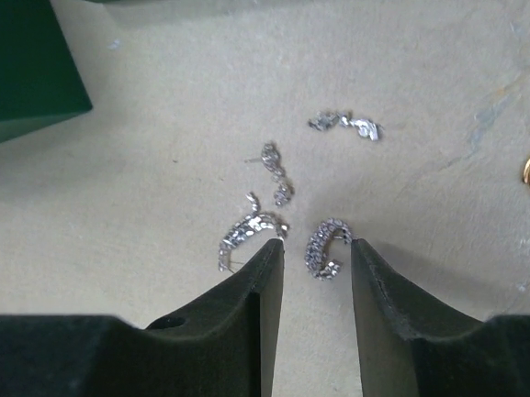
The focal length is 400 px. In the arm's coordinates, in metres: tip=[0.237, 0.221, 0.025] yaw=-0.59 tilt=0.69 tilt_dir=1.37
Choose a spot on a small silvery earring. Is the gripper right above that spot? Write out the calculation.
Small silvery earring: at (322, 269)
Where the gripper would land: (328, 233)
Error right in the image ~ -0.003 m
Error up in the image ~ -0.017 m
Image right, in the arm's axes = (cos(yaw), sin(yaw)) = (cos(-0.59), sin(-0.59)) = (0.831, -0.556)
Image up, in the arm's axes = (-sin(yaw), cos(yaw)) = (0.556, 0.831)
Move = error right * image right + error up * image up = -0.003 * (0.831, -0.556) + (-0.017) * (0.556, 0.831) = (-0.012, -0.012) m
Target = tip + move = (0.237, 0.221) + (-0.012, -0.012) = (0.225, 0.209) m
Distance to move = sqrt((-0.012)**2 + (-0.012)**2) = 0.017 m
Lined up (within 0.02 m)? 0.017 < 0.02, so yes
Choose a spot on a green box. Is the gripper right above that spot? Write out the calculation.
Green box: at (3, 85)
Where the gripper would land: (328, 233)
Error right in the image ~ -0.113 m
Error up in the image ~ 0.059 m
Image right, in the arm's axes = (cos(yaw), sin(yaw)) = (cos(-0.59), sin(-0.59)) = (0.831, -0.556)
Image up, in the arm's axes = (-sin(yaw), cos(yaw)) = (0.556, 0.831)
Move = error right * image right + error up * image up = -0.113 * (0.831, -0.556) + 0.059 * (0.556, 0.831) = (-0.061, 0.112) m
Target = tip + move = (0.237, 0.221) + (-0.061, 0.112) = (0.176, 0.333) m
Distance to move = sqrt((-0.061)**2 + 0.112**2) = 0.128 m
Lined up (within 0.02 m)? 0.128 >= 0.02, so no
